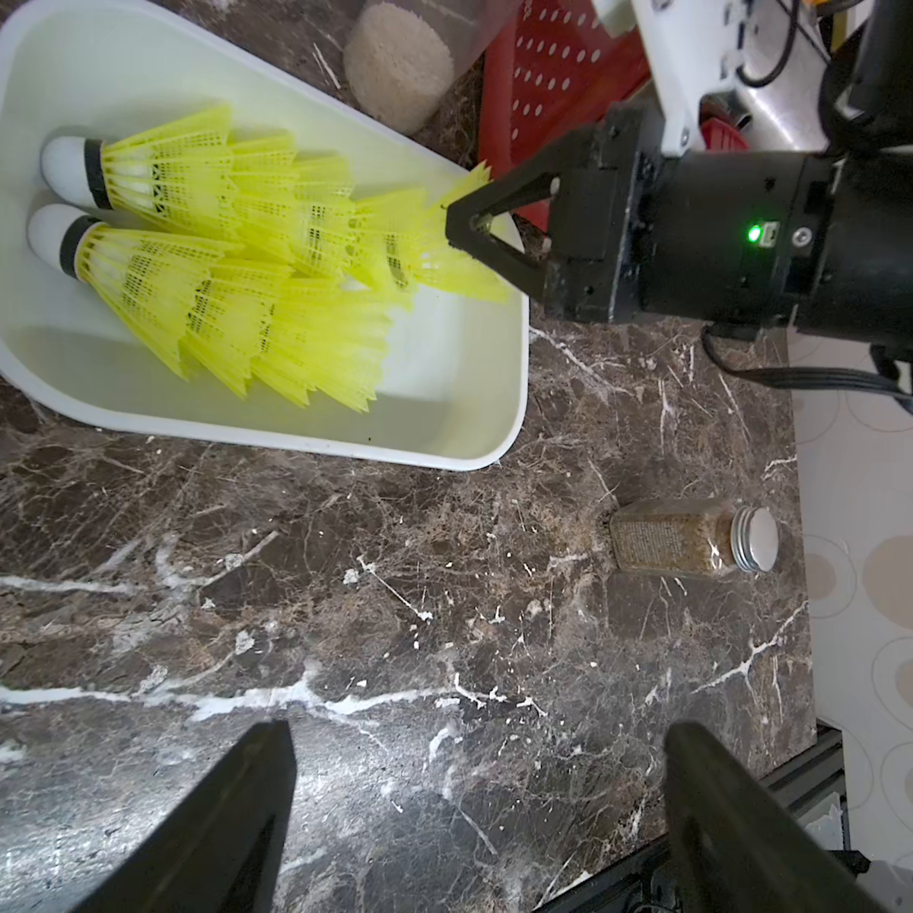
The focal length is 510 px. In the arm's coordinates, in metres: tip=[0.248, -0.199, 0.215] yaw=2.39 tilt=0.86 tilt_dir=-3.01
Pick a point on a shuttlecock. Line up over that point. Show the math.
Shuttlecock: at (160, 176)
Spot straight below the gripper: (232, 617)
Offset right in the picture ≈ -0.051 m
Offset up in the picture ≈ 0.185 m
Picture right, in the arm's axes = (cos(yaw), sin(yaw)) = (cos(2.39), sin(2.39)) = (-0.731, 0.683)
Picture up, in the arm's axes = (-sin(yaw), cos(yaw)) = (-0.683, -0.731)
Move = offset right × picture right + offset up × picture up = -0.051 × (-0.731, 0.683) + 0.185 × (-0.683, -0.731) = (-0.089, -0.170) m
New position = tip + move = (0.248, -0.199) + (-0.089, -0.170) = (0.159, -0.369) m
Distance to move = √((-0.089)² + (-0.170)²) = 0.192 m
Lined up before the move (within 0.02 m)? 0.192 ≥ 0.02, so no
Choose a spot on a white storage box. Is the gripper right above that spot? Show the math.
White storage box: at (100, 68)
Spot straight below the gripper: (232, 617)
Offset right in the picture ≈ -0.075 m
Offset up in the picture ≈ 0.217 m
Picture right, in the arm's axes = (cos(yaw), sin(yaw)) = (cos(2.39), sin(2.39)) = (-0.731, 0.683)
Picture up, in the arm's axes = (-sin(yaw), cos(yaw)) = (-0.683, -0.731)
Move = offset right × picture right + offset up × picture up = -0.075 × (-0.731, 0.683) + 0.217 × (-0.683, -0.731) = (-0.093, -0.210) m
New position = tip + move = (0.248, -0.199) + (-0.093, -0.210) = (0.155, -0.409) m
Distance to move = √((-0.093)² + (-0.210)²) = 0.230 m
Lined up (within 0.02 m)? 0.230 ≥ 0.02, so no
